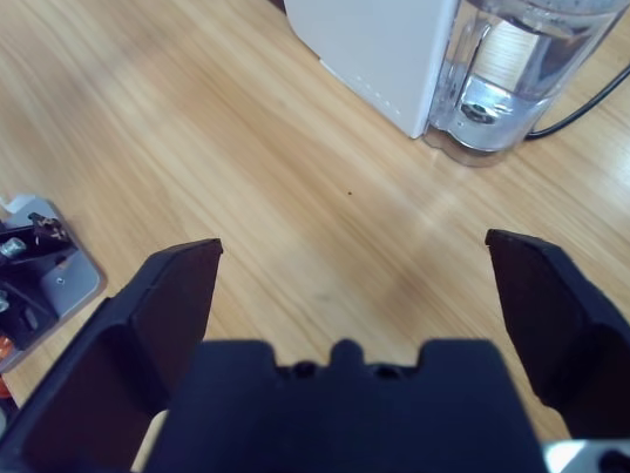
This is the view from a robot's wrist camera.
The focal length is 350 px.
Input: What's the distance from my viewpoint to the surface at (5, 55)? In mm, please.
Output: Around 404 mm.
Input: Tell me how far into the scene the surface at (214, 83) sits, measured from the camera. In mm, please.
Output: Around 353 mm.
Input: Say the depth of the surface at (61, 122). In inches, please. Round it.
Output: Around 14 in.
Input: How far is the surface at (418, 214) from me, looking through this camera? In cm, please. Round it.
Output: Around 28 cm.
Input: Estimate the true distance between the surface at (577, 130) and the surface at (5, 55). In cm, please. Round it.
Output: Around 58 cm.
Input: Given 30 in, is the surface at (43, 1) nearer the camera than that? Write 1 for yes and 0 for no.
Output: 1
